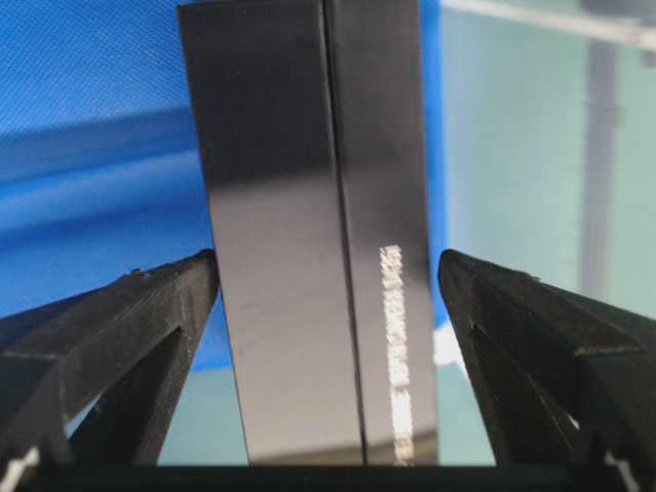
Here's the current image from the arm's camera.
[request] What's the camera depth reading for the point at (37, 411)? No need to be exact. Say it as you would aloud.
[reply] nine centimetres
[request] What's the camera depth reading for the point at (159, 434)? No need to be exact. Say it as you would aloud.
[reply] thirteen centimetres
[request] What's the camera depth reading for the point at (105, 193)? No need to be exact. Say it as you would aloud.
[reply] twenty-three centimetres
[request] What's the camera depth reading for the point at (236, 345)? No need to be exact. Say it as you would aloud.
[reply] sixteen centimetres
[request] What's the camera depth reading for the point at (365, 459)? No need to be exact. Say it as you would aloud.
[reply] seventeen centimetres
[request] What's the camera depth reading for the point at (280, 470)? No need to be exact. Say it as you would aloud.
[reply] eight centimetres
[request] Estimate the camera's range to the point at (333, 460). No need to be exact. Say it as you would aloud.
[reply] seventeen centimetres
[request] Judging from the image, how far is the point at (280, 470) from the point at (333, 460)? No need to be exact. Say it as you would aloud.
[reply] ten centimetres
